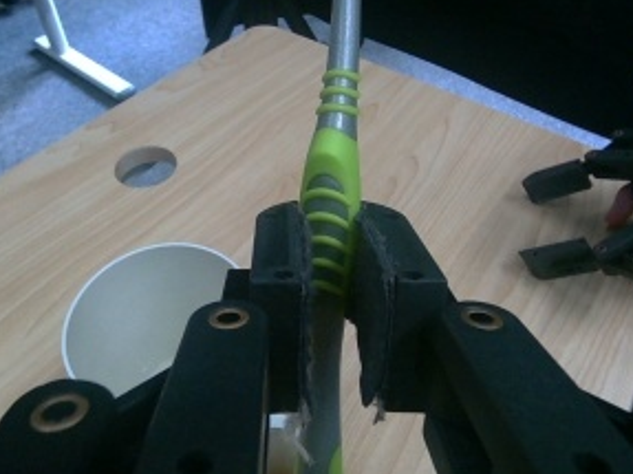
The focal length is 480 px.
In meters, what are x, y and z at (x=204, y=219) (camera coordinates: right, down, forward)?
(-0.083, -0.013, 0.345)

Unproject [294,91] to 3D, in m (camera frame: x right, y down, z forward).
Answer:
(-0.022, -0.139, 0.454)

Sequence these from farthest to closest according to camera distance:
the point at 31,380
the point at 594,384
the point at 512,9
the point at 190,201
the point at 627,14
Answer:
the point at 512,9
the point at 627,14
the point at 190,201
the point at 594,384
the point at 31,380

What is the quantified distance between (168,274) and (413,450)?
0.15 m

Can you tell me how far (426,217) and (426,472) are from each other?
17.7 cm

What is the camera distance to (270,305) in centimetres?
7.8

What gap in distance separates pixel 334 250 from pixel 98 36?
190.6cm

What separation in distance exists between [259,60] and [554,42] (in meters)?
0.92

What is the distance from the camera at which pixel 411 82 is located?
1.557 feet

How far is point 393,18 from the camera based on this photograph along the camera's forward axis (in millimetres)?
1359

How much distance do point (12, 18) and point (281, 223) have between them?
219.0 centimetres

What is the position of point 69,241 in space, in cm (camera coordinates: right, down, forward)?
(-17.5, 0.3, 32.6)

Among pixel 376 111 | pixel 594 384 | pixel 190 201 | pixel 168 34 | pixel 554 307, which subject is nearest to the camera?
pixel 594 384

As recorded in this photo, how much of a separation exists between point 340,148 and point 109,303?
15.1 cm

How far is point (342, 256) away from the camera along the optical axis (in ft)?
0.33

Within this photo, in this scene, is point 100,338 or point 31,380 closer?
point 100,338

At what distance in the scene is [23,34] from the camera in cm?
166.9

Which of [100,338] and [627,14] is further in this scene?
[627,14]

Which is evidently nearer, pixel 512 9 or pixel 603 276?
pixel 603 276

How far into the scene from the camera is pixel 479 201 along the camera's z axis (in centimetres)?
37.2

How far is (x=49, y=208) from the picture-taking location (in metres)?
0.34

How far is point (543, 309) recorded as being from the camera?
0.31 metres

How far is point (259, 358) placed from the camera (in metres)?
0.07
